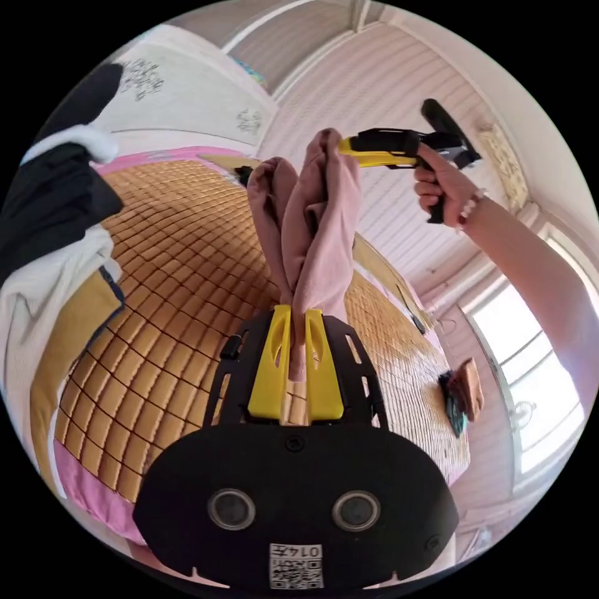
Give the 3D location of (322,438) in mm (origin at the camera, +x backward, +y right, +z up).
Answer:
(-47, 7, -42)

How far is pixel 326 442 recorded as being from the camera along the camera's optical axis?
0.151 ft

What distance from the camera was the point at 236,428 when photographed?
4.9cm

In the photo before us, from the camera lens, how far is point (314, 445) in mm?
45

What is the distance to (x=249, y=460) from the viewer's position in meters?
0.040

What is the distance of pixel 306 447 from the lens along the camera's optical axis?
4.5 cm

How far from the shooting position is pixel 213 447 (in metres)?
0.042

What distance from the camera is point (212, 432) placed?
46 millimetres

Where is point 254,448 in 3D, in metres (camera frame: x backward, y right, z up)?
(-0.043, -0.015, -0.045)

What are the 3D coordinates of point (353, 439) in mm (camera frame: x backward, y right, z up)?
(-46, 17, -43)

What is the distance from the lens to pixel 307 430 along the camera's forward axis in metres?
0.050

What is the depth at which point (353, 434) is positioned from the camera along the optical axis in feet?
0.156
